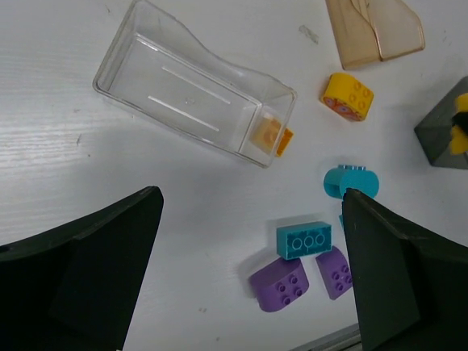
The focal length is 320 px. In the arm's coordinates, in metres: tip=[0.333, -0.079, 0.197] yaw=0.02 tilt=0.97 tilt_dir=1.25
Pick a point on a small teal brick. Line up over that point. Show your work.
Small teal brick: at (298, 241)
Where the gripper would land: (170, 177)
Error right in the image: about 0.142 m
Error up in the image: about -0.074 m
Image right, in the arm's axes = (cos(yaw), sin(yaw)) = (cos(0.02), sin(0.02)) = (1.000, 0.020)
Image up, in the arm's axes = (-sin(yaw), cos(yaw)) = (-0.020, 1.000)
Move = error right * image right + error up * image up = 0.142 * (1.000, 0.020) + (-0.074) * (-0.020, 1.000) = (0.143, -0.071) m
Target = tip + move = (0.333, -0.079) + (0.143, -0.071) = (0.476, -0.150) m
Distance to move = sqrt(0.143^2 + (-0.071)^2) = 0.160 m
Already lined up (within 0.02 m)? 0.160 >= 0.02, so no
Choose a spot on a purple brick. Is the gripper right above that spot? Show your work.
Purple brick: at (280, 282)
Where the gripper would land: (170, 177)
Error right in the image: about 0.109 m
Error up in the image: about -0.110 m
Image right, in the arm's axes = (cos(yaw), sin(yaw)) = (cos(0.02), sin(0.02)) = (1.000, 0.020)
Image up, in the arm's axes = (-sin(yaw), cos(yaw)) = (-0.020, 1.000)
Move = error right * image right + error up * image up = 0.109 * (1.000, 0.020) + (-0.110) * (-0.020, 1.000) = (0.111, -0.108) m
Target = tip + move = (0.333, -0.079) + (0.111, -0.108) = (0.444, -0.187) m
Distance to move = sqrt(0.111^2 + (-0.108)^2) = 0.155 m
Lined up (within 0.02 m)? 0.155 >= 0.02, so no
